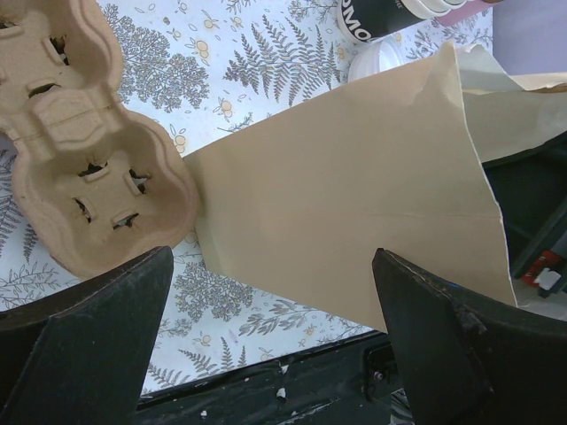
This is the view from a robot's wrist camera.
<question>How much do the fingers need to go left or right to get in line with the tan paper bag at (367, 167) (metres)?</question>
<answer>0.038 metres right</answer>
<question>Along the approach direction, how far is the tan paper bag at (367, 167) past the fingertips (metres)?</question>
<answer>0.022 metres</answer>
